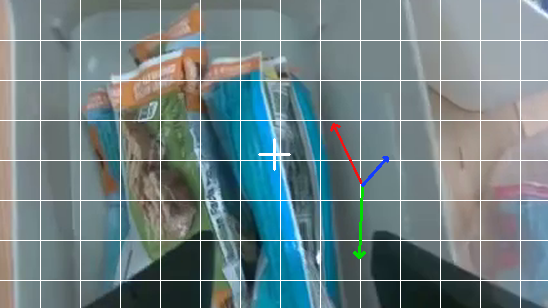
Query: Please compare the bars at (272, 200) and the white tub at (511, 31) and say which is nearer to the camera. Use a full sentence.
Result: Out of the bars at (272, 200) and the white tub at (511, 31), closest to the camera is the bars.
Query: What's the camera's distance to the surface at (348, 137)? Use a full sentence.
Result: The depth of the surface at (348, 137) is 0.203m.
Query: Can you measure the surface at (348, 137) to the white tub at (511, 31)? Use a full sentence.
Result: The distance from the surface at (348, 137) to the white tub at (511, 31) is 0.081m.
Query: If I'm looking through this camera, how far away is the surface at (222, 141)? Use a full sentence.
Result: The camera is separated from the surface at (222, 141) by 0.176m.
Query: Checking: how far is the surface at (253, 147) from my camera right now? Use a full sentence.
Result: Along the camera's viewing axis, the surface at (253, 147) is 0.167m out.
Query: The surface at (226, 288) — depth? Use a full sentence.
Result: The distance between the lens and the surface at (226, 288) is 0.153m.
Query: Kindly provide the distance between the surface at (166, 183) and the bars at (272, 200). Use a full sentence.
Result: The distance separating the surface at (166, 183) and the bars at (272, 200) is roughly 0.040m.
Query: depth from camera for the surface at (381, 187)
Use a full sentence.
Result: Looking through the camera, the surface at (381, 187) is about 0.179m away.
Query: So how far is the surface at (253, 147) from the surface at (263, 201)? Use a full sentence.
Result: The real-world distance between the surface at (253, 147) and the surface at (263, 201) is approximately 0.023m.
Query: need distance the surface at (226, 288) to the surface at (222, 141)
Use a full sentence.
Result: The surface at (226, 288) and the surface at (222, 141) are 0.060m apart.
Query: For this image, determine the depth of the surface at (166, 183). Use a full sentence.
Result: From the lens, the surface at (166, 183) is about 0.154m away.
